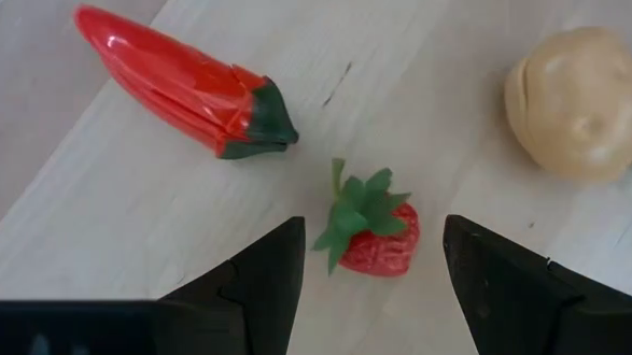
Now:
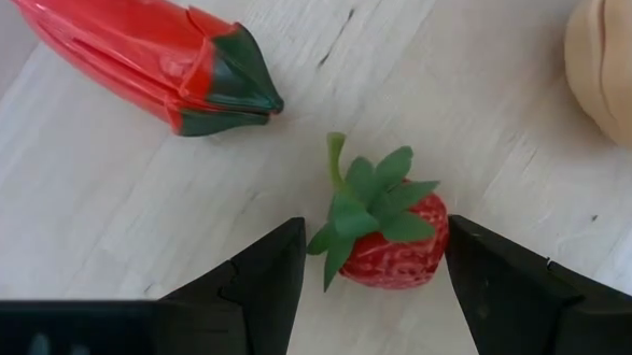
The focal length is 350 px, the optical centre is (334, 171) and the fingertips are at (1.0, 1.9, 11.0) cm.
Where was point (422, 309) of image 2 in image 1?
[403, 293]
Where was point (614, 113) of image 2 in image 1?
[539, 147]
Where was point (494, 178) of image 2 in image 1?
[456, 192]
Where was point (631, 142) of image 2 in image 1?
[555, 168]
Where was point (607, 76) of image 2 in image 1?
[531, 122]
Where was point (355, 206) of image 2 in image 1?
[352, 210]
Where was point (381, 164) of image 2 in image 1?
[369, 180]
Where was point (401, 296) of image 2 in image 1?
[385, 282]
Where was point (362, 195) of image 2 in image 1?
[355, 203]
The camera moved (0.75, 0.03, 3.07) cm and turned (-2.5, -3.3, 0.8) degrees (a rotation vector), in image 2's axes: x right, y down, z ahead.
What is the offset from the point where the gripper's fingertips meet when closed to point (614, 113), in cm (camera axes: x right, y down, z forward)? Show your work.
Same point in image 1: (539, 147)
Lens distortion: small
Without the rotation = (539, 147) rotated by (2.5, 3.3, -0.8) degrees = (568, 127)
Disparity in x = 568 - 614 = -46 px
Pixels from centre = 568 - 334 = 234 px
Depth = (focal length × move right - pixels from centre × move ahead) / disparity = (350 × 0.75 - 234 × 3.07) / (-46) = (262.5 - 718.38) / (-46) = -455.88 / (-46) = 9.9 cm
Right of the camera = (x - centre x) × depth / focal length = (614 - 334) × 9.9 / 350 = 7.9 cm
Down from the camera = (y - centre y) × depth / focal length = (113 - 171) × 9.9 / 350 = -1.6 cm
Offset = (right, down, depth) - fingertips = (7.9, -1.6, 9.9) - (1.0, 1.9, 11.0) = (6.9, -3.5, -1.1) cm
Between the fingers? no
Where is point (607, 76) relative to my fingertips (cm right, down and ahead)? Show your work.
Same point in image 1: (531, 122)
Lens distortion: small
Without the rotation = (531, 122) rotated by (2.5, 3.3, -0.8) degrees = (559, 101)
Disparity in x = 559 - 607 = -48 px
Pixels from centre = 559 - 334 = 225 px
Depth = (focal length × move right - pixels from centre × move ahead) / disparity = (350 × 0.75 - 225 × 3.07) / (-48) = (262.5 - 690.75) / (-48) = -428.25 / (-48) = 8.9 cm
Right of the camera = (x - centre x) × depth / focal length = (607 - 334) × 8.9 / 350 = 6.9 cm
Down from the camera = (y - centre y) × depth / focal length = (76 - 171) × 8.9 / 350 = -2.4 cm
Offset = (right, down, depth) - fingertips = (6.9, -2.4, 8.9) - (1.0, 1.9, 11.0) = (5.9, -4.3, -2.1) cm
Between the fingers? no
